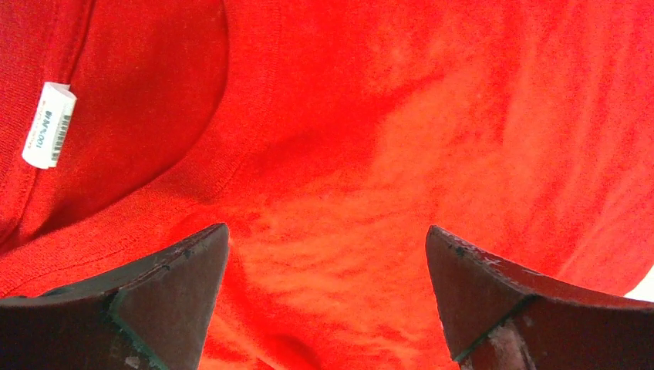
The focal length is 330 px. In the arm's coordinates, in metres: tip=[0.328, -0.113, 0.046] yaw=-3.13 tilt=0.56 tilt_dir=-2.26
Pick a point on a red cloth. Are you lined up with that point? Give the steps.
Red cloth: at (330, 123)
Where the gripper would land: (299, 195)
Offset right in the picture ~ 0.017 m
Offset up in the picture ~ 0.038 m
Picture right, in the arm's axes = (cos(yaw), sin(yaw)) = (cos(-3.13), sin(-3.13)) = (-1.000, -0.012)
Picture up, in the arm's axes = (-sin(yaw), cos(yaw)) = (0.012, -1.000)
Move = offset right * picture right + offset up * picture up = 0.017 * (-1.000, -0.012) + 0.038 * (0.012, -1.000) = (-0.017, -0.038) m
Goal = tip + move = (0.328, -0.113) + (-0.017, -0.038) = (0.311, -0.151) m
Length of the move = sqrt((-0.017)**2 + (-0.038)**2) = 0.042 m
Lined up (within 0.02 m)? 0.042 >= 0.02, so no
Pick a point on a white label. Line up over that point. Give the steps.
White label: at (55, 107)
Where the gripper would land: (299, 195)
Offset right in the picture ~ -0.088 m
Offset up in the picture ~ 0.058 m
Picture right, in the arm's axes = (cos(yaw), sin(yaw)) = (cos(-3.13), sin(-3.13)) = (-1.000, -0.012)
Picture up, in the arm's axes = (-sin(yaw), cos(yaw)) = (0.012, -1.000)
Move = offset right * picture right + offset up * picture up = -0.088 * (-1.000, -0.012) + 0.058 * (0.012, -1.000) = (0.089, -0.057) m
Goal = tip + move = (0.328, -0.113) + (0.089, -0.057) = (0.417, -0.170) m
Length of the move = sqrt(0.089**2 + (-0.057)**2) = 0.106 m
Lined up to begin with (within 0.02 m)? 0.106 >= 0.02, so no
